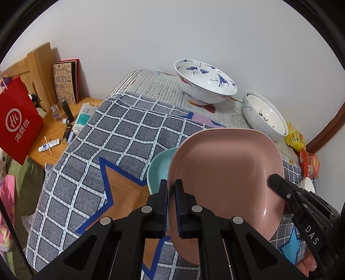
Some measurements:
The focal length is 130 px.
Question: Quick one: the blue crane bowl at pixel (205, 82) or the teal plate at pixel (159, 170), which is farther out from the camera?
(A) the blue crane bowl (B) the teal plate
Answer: A

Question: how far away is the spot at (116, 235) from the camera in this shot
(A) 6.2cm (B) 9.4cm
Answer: A

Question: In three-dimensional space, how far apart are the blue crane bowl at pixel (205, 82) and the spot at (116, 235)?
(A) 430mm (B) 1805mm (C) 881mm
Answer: A

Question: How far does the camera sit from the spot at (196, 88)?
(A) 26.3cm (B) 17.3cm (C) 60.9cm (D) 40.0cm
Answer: A

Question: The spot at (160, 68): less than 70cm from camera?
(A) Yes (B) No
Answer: A

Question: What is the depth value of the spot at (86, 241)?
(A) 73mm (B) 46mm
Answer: B

